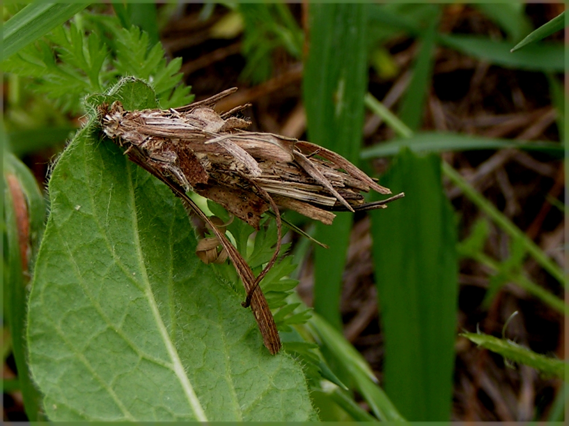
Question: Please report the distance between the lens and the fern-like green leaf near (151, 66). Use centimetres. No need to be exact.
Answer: 9 cm

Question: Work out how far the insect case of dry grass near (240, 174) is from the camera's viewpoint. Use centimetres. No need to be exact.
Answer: 8 cm

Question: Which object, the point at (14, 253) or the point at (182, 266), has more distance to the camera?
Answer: The point at (14, 253)

